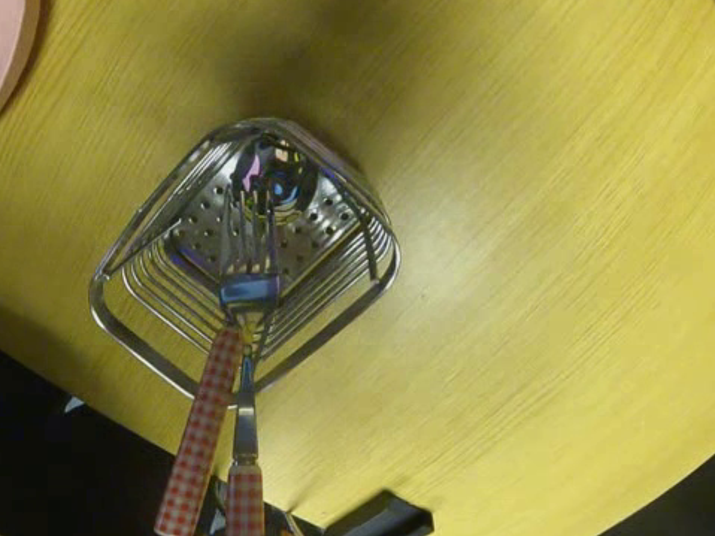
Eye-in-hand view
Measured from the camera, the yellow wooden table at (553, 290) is 248 millimeters away.
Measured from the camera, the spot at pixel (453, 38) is 204 millimeters away.
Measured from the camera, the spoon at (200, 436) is 141 millimeters away.
